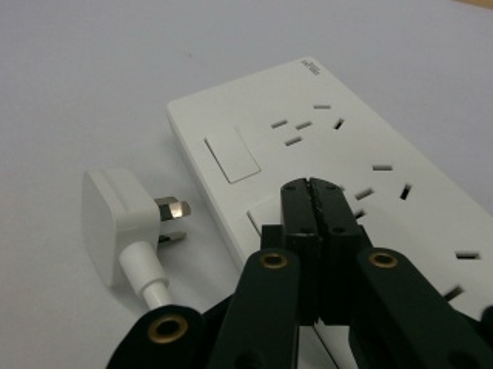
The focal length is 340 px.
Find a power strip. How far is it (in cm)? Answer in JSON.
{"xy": [279, 126], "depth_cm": 14.8}
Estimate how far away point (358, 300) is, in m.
0.071
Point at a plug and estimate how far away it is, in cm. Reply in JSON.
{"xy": [124, 217], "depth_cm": 10.7}
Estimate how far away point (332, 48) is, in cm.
23.3
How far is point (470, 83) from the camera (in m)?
0.205
